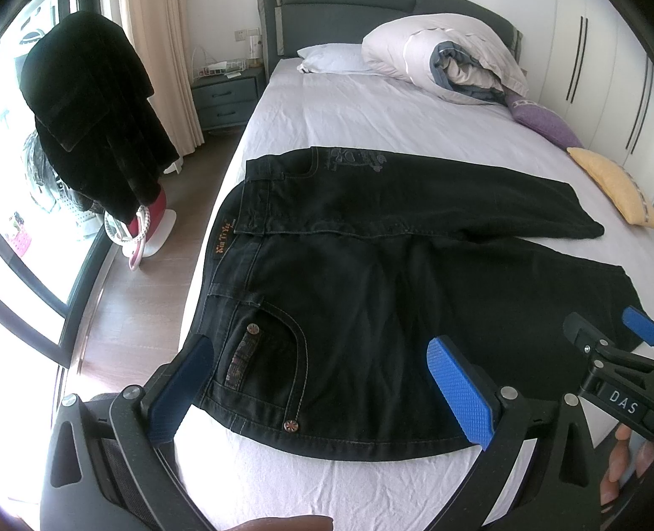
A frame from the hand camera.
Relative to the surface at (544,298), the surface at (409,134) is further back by 28.2 cm.
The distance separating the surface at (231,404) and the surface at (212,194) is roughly 132.5 cm.
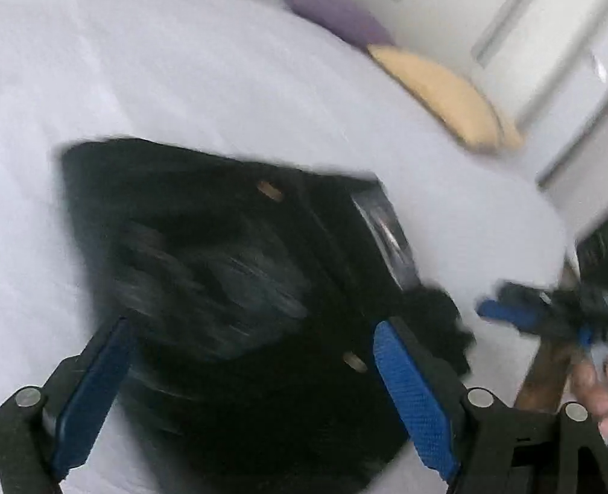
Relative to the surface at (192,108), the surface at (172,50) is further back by 6.2 cm.
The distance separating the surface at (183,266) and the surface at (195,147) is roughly 16.1 cm.
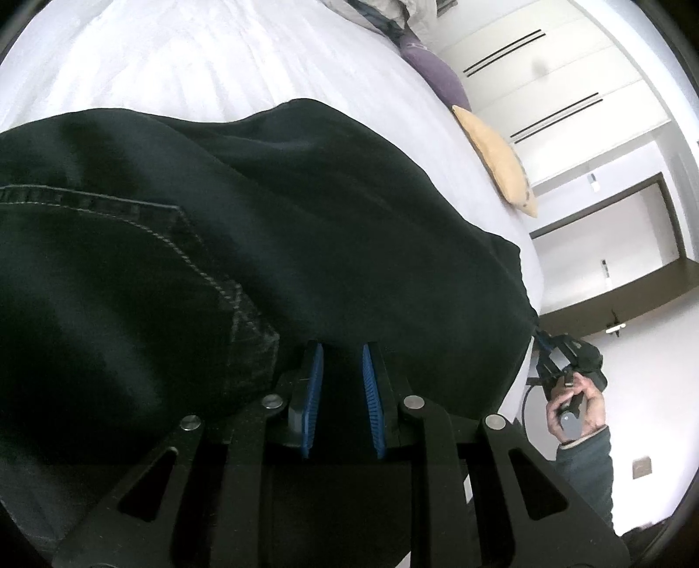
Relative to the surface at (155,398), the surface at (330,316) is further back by 5.8 cm.
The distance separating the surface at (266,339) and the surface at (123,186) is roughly 9.5 cm.
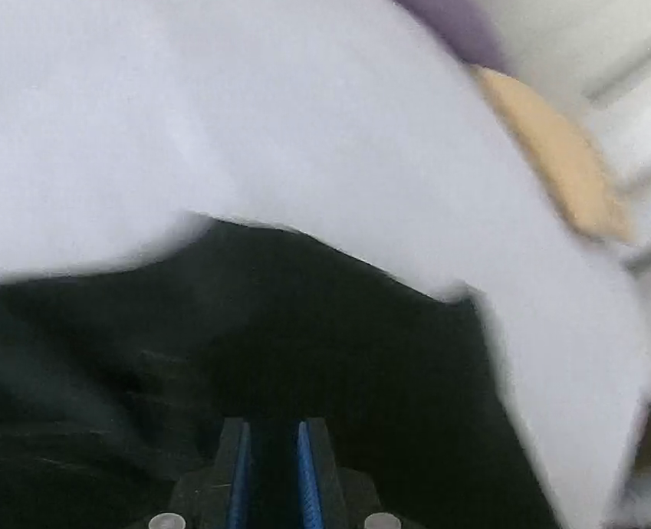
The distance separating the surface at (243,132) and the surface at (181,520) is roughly 38.7 cm.
